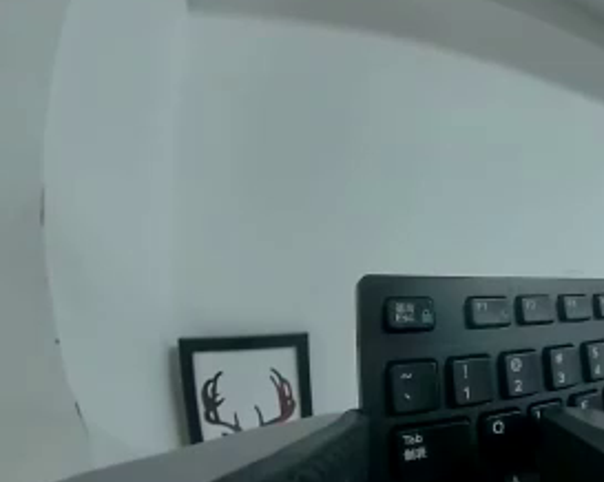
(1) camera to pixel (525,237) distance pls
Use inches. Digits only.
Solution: 16
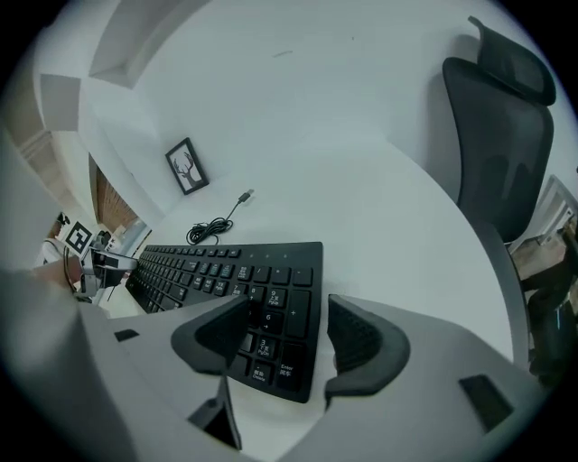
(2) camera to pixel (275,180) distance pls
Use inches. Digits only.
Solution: 12
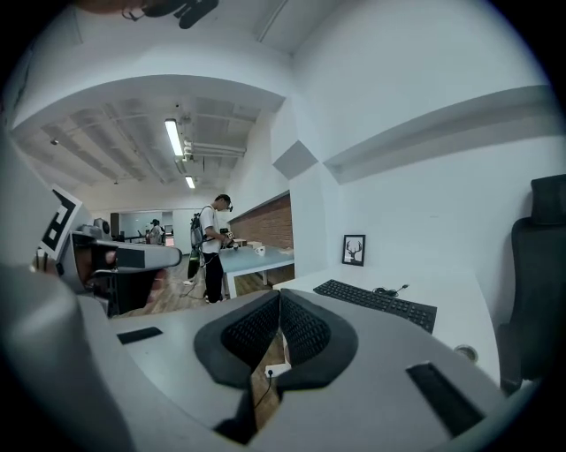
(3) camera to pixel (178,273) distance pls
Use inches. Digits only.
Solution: 110
